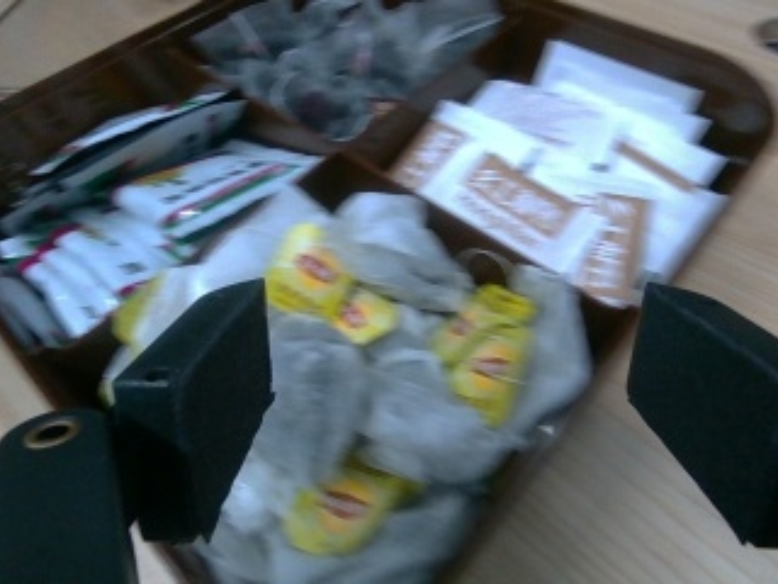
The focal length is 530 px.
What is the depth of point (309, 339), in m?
0.147
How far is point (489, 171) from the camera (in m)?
0.215
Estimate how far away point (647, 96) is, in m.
0.231
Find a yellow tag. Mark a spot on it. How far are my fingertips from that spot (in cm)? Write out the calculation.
Where the fingertips would meet: pixel (439, 322), depth: about 11.2 cm
Yellow tag: pixel (307, 276), depth: about 17.8 cm
Forward = object depth - fingertip depth = 17.8 - 11.2 = 6.6 cm
Right of the fingertips: about -3.9 cm
Down from the fingertips: about -1.2 cm
Total distance = sqrt(forward^2 + right^2 + down^2) = sqrt(6.6^2 + (-3.9)^2 + (-1.2)^2) = 7.8 cm
